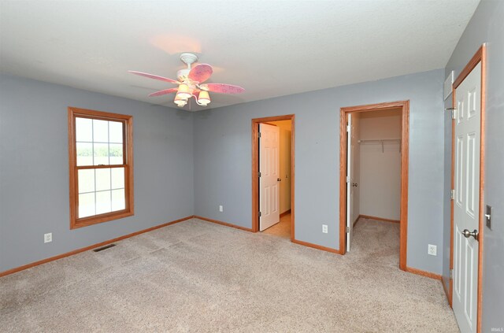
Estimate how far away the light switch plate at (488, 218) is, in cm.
134.7
